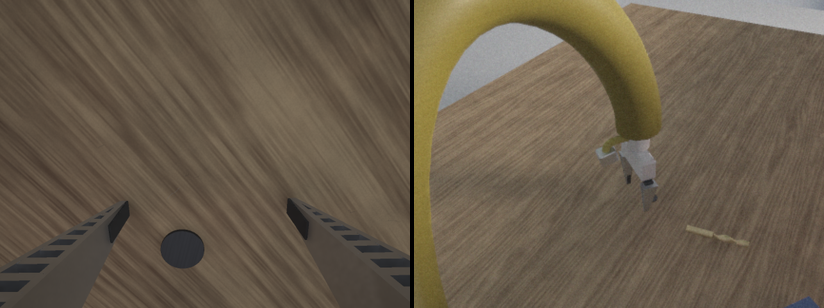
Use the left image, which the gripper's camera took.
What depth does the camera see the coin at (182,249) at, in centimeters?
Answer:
12 cm
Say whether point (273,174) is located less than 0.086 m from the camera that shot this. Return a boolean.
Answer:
false
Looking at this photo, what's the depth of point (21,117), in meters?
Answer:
0.10 m
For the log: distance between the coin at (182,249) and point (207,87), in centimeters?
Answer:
8 cm
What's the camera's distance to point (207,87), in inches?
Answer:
4 in
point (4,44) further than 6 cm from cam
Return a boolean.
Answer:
true
